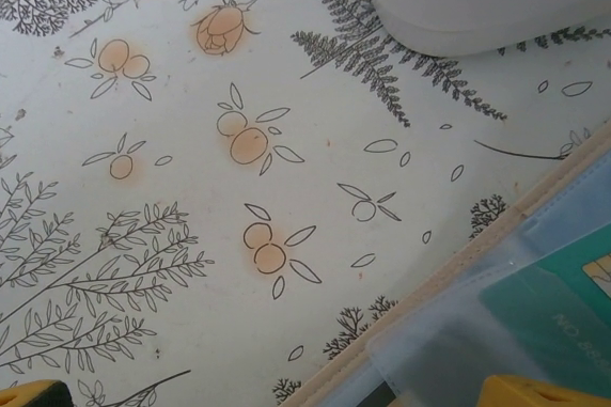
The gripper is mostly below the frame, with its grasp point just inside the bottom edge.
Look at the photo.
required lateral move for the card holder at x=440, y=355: right
